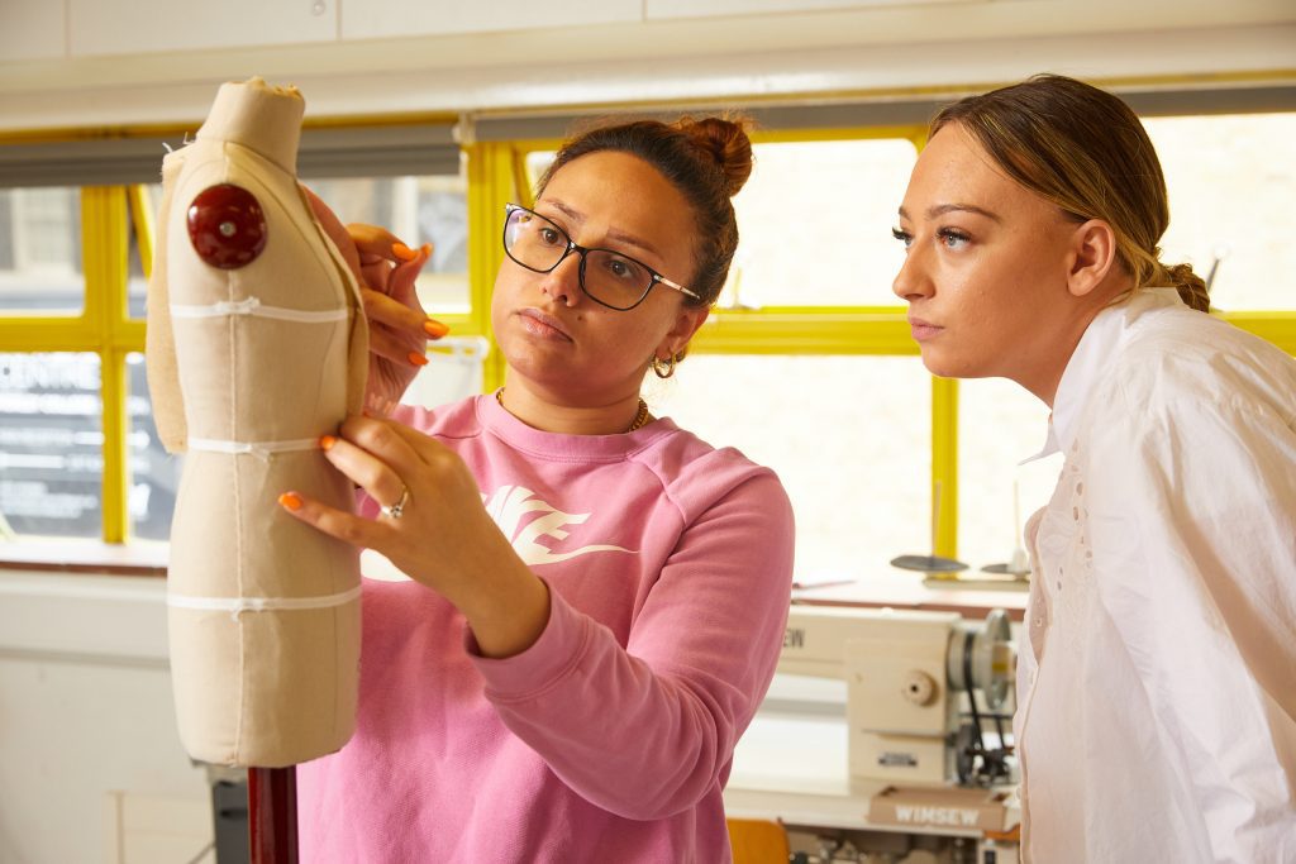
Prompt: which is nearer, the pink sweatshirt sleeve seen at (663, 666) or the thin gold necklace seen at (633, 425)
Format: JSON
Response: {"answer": "pink sweatshirt sleeve"}

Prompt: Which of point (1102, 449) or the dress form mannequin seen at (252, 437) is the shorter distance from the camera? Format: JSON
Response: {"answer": "dress form mannequin seen at (252, 437)"}

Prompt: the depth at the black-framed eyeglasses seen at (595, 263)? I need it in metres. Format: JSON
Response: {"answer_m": 1.62}

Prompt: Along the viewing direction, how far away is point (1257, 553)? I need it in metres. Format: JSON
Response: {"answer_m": 1.56}

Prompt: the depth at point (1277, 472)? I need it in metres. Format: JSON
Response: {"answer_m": 1.56}

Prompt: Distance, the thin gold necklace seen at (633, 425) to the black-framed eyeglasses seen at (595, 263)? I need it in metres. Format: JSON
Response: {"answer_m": 0.15}

